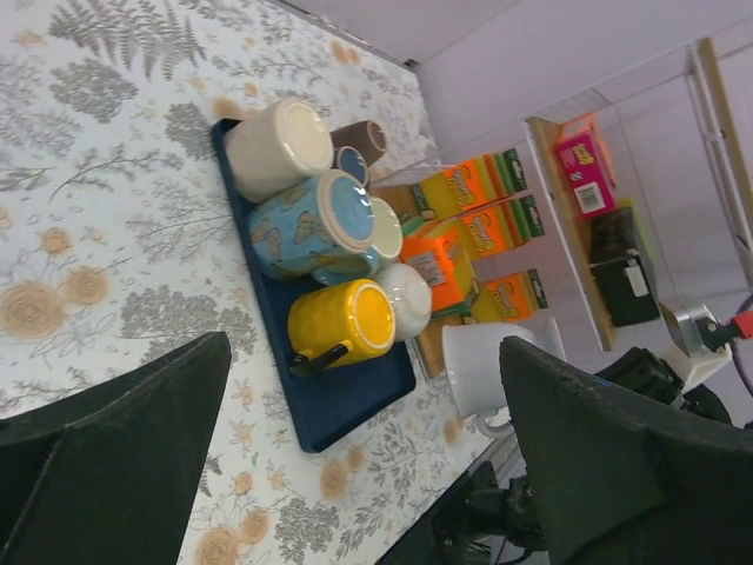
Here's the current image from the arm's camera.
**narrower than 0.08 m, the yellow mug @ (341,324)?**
no

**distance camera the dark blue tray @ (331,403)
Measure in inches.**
20.4

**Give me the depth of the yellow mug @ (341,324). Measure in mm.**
453

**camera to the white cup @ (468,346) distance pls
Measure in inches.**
15.3

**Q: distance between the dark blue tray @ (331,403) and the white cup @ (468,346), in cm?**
19.6

